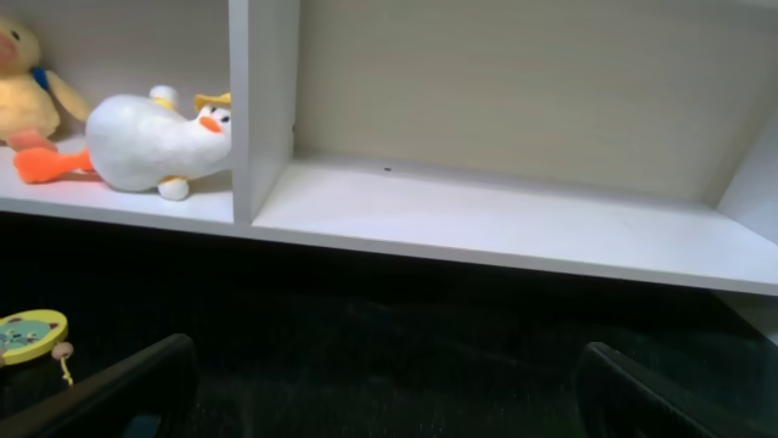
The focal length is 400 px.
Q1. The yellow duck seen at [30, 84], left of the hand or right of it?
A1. Left.

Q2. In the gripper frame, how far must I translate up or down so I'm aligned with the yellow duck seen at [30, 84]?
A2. Up by 0.013 m.

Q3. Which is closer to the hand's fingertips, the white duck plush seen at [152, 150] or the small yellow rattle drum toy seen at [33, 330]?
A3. The white duck plush.

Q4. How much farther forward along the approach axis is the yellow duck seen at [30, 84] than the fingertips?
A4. 0.301 m.

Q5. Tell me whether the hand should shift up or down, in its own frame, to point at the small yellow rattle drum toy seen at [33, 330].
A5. Down.

